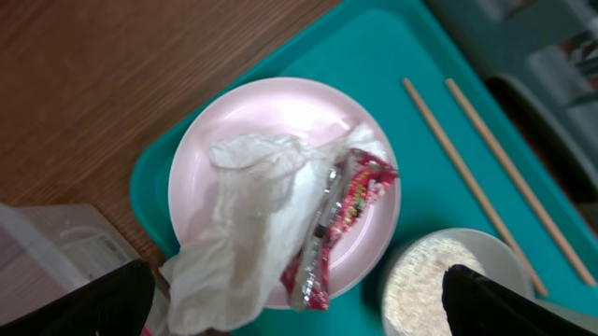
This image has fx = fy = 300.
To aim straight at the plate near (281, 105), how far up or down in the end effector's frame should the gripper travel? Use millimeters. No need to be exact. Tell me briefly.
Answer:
Approximately 9 mm up.
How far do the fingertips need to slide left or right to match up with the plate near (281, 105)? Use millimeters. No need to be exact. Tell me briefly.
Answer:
I'd say 16 mm left.
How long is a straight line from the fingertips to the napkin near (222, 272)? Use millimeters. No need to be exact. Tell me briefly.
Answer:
Close to 146 mm.
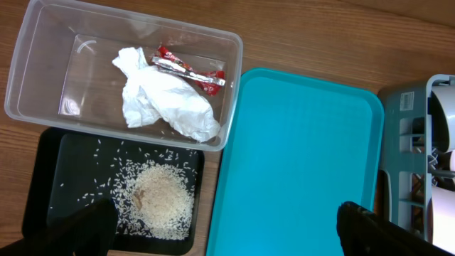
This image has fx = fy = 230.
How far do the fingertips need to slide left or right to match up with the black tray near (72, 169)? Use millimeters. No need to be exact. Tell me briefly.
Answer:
I'd say 278 mm left.
